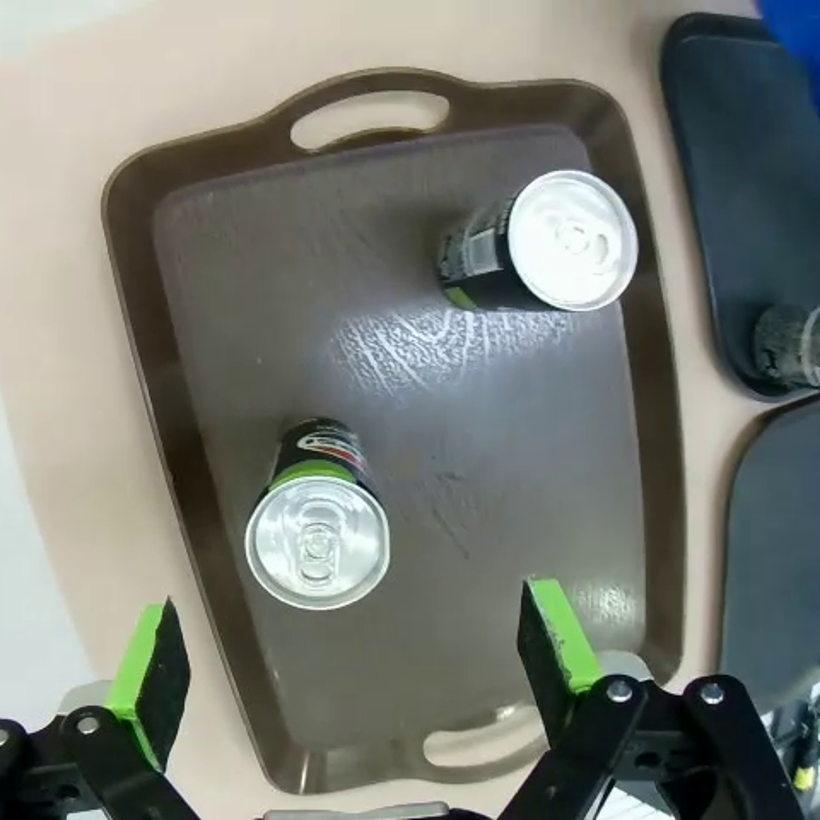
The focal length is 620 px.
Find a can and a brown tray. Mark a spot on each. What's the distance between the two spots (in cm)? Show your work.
Can: pixel (316, 530), depth ≈ 21.6 cm
Brown tray: pixel (282, 299), depth ≈ 31.6 cm
Offset across the image ≈ 10.3 cm
Depth offset = 31.6 - 21.6 = 10.0 cm
Straight-line distance = sqrt(offset across the image^2 + depth offset^2) = sqrt(10.3^2 + 10.0^2) = 14.4 cm
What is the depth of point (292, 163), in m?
0.30
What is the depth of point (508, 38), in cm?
30.0
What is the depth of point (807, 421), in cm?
35.2
